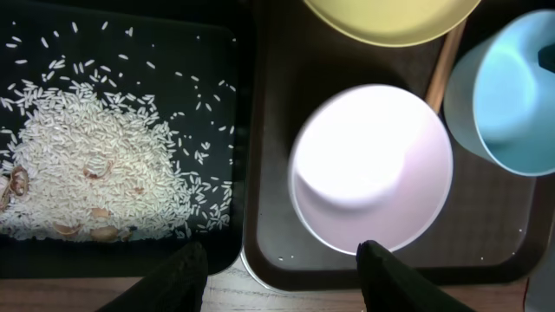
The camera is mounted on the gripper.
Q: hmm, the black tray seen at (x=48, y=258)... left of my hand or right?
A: Left!
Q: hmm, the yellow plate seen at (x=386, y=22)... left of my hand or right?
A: Right!
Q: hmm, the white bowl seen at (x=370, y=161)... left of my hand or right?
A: Right!
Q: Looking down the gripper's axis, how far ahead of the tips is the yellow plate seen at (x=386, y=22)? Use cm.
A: 18cm ahead.
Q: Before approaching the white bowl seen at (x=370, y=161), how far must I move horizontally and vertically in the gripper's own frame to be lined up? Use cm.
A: The gripper should go 8cm right and 4cm down.
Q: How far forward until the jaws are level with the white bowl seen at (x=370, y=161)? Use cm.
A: 14cm.
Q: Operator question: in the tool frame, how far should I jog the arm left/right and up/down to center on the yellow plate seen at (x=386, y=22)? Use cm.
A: It's 9cm right and 7cm up.
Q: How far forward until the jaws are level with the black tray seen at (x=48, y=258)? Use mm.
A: 71mm more.
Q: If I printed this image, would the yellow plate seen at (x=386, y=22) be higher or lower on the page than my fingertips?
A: In the image, the yellow plate seen at (x=386, y=22) appears higher than the fingertips.
